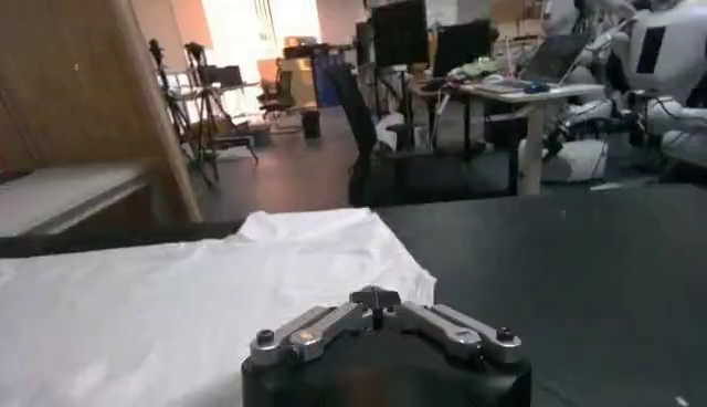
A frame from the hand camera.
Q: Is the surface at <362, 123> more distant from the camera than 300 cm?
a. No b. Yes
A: a. No
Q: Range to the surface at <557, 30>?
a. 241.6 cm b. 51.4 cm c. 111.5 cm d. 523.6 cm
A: a. 241.6 cm
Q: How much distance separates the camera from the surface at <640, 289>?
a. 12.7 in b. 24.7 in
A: a. 12.7 in
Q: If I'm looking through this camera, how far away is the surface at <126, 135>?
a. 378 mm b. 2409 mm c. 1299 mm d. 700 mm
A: c. 1299 mm
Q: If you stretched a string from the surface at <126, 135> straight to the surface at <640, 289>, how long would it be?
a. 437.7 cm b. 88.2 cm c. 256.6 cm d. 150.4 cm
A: d. 150.4 cm
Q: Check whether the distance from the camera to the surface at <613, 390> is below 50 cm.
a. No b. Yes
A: b. Yes
